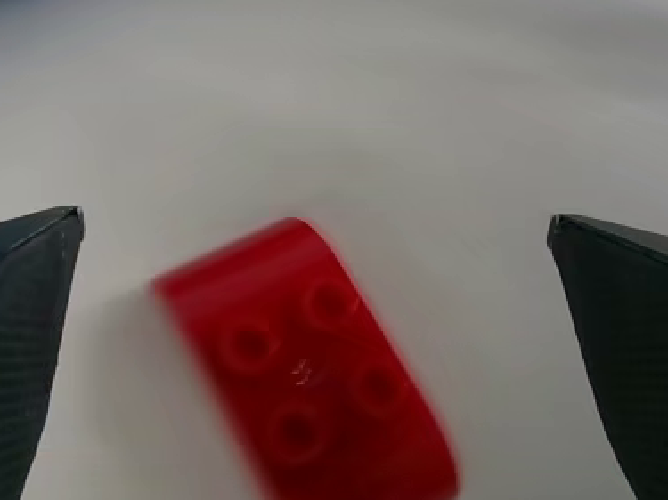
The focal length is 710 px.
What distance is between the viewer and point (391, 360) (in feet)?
0.389

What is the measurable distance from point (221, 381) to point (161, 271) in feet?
0.088

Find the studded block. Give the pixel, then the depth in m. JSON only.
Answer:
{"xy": [314, 392], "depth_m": 0.115}

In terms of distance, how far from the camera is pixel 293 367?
116 mm

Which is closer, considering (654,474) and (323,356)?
(654,474)

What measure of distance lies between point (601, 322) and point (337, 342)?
4.3cm

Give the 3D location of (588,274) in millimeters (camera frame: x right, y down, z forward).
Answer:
(33, 3, 97)

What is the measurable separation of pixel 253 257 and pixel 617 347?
0.205 feet

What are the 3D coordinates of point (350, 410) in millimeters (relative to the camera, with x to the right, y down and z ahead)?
(2, 25, 114)

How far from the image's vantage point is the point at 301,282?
0.124m

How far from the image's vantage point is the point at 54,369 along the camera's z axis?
0.088 meters

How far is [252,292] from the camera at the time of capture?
12.2 centimetres

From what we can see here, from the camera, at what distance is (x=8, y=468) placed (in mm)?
73

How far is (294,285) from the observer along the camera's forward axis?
4.86 inches

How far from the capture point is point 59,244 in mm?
89

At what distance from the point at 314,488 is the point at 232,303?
0.033m
